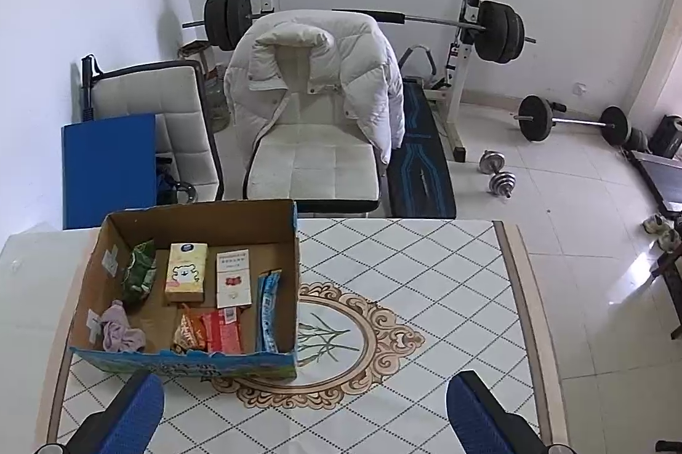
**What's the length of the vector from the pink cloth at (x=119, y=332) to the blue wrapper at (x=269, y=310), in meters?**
Around 0.243 m.

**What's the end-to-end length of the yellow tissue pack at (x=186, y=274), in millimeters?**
I'd guess 101 mm.

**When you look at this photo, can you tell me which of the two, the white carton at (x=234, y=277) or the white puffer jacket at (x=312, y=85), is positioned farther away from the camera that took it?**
It's the white puffer jacket.

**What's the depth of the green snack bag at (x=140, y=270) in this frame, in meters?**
Depth: 0.594 m.

